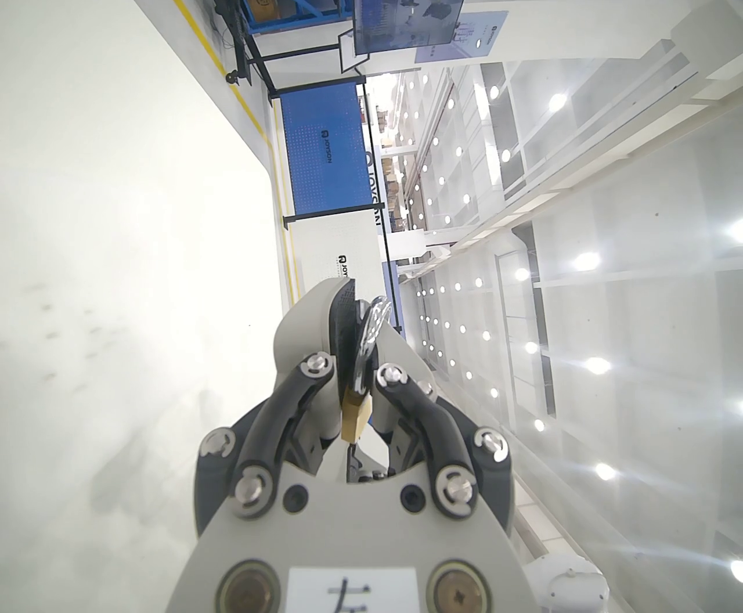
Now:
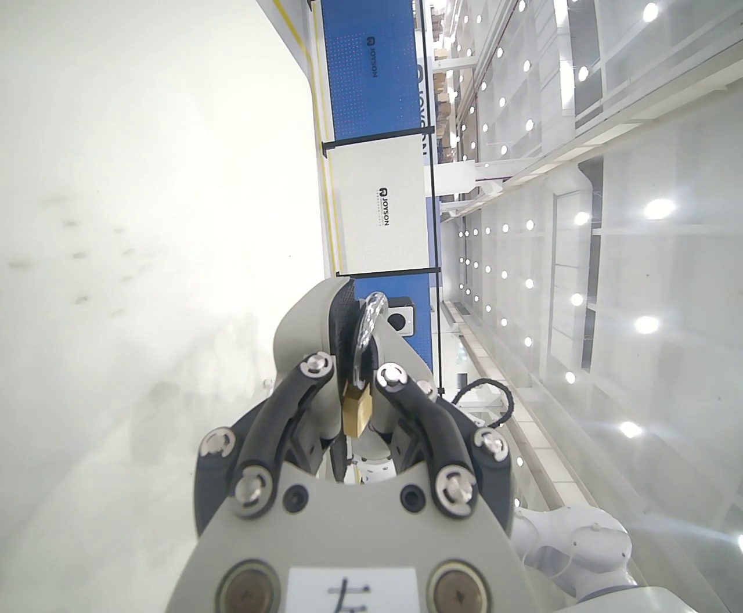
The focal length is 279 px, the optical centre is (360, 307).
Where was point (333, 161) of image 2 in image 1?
[294, 232]
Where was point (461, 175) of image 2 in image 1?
[412, 242]
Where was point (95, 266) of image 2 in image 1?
[65, 345]
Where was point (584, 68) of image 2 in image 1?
[506, 151]
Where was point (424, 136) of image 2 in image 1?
[376, 210]
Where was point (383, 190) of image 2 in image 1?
[342, 257]
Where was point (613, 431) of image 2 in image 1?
[589, 473]
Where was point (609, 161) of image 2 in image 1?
[537, 225]
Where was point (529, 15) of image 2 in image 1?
[457, 111]
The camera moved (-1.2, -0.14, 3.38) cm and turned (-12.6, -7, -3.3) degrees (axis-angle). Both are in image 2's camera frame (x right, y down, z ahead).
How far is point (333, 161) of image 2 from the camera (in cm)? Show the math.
Same point in image 1: (294, 232)
Lens distortion: small
Corrected for the turn = (294, 232) rotated by (12.6, 7, 3.3) degrees = (332, 160)
Shift in x = 332 - 333 = -1 px, too small to triangulate
Depth: about 292.0 cm
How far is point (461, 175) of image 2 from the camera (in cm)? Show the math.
Same point in image 1: (412, 242)
Lens distortion: small
Corrected for the turn = (412, 242) rotated by (12.6, 7, 3.3) degrees = (460, 174)
Shift in x = 460 - 461 = -1 px, too small to triangulate
Depth: about 729.5 cm
